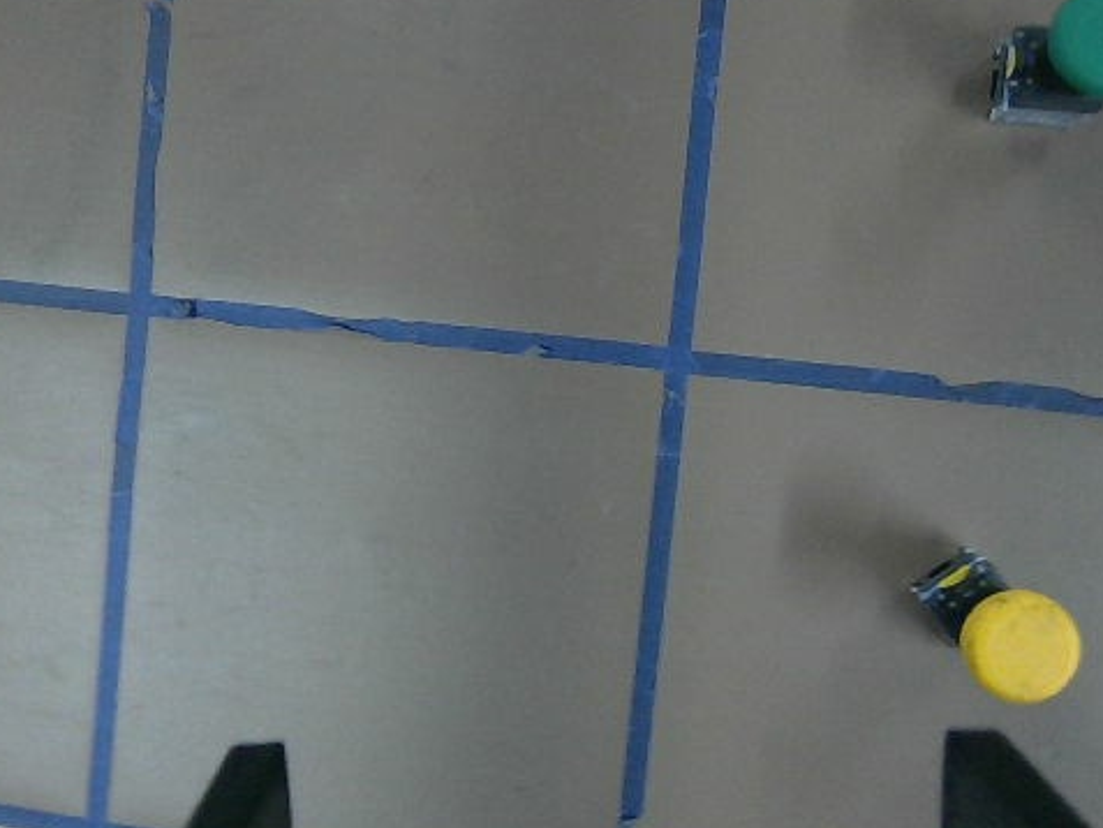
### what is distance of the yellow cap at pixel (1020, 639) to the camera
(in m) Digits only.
0.361

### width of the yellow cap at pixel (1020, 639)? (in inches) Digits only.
1.5

